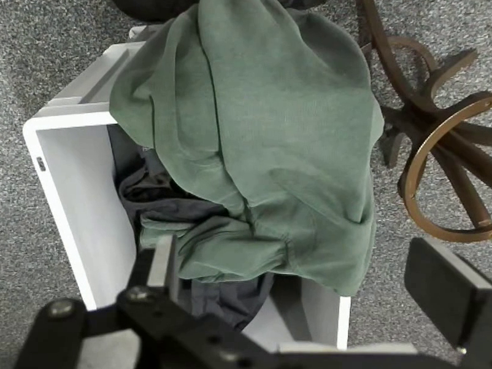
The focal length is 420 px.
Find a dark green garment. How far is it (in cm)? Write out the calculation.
Position in the image: (243, 96)
Edges: (115, 119), (372, 146)
Size in the image = √((372 - 115)² + (146 - 119)²) = 258 px
Real size ≈ 29.4 cm
Depth = focal length · real size / size in the image = 420 · 29.4 / 258 = 47.9 cm
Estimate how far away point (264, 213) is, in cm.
65.6
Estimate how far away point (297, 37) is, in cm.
50.6
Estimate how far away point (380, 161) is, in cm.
129.9
